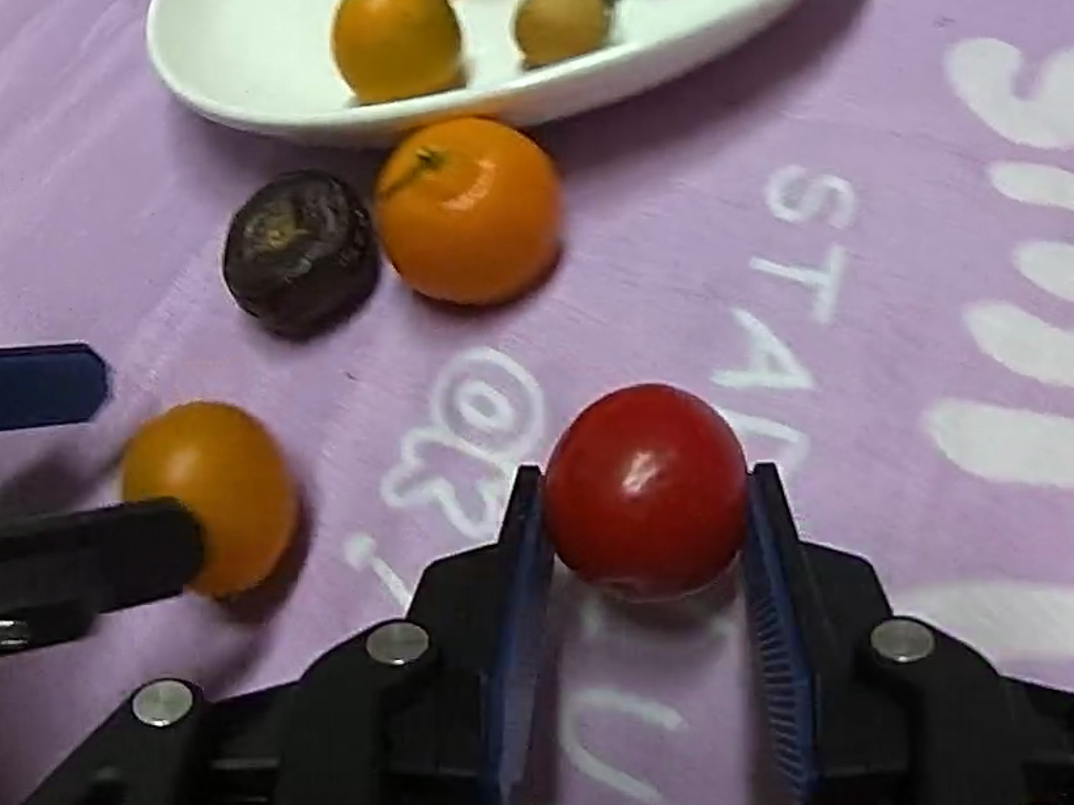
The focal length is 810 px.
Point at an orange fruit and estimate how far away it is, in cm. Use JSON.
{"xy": [471, 197], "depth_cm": 15.8}
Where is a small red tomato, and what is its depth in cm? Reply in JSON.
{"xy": [646, 475], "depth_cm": 10.4}
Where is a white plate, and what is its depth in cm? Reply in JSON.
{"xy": [239, 15], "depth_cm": 25.5}
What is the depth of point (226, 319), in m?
0.185
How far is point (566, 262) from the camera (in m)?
0.183
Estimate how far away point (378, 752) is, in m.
0.062
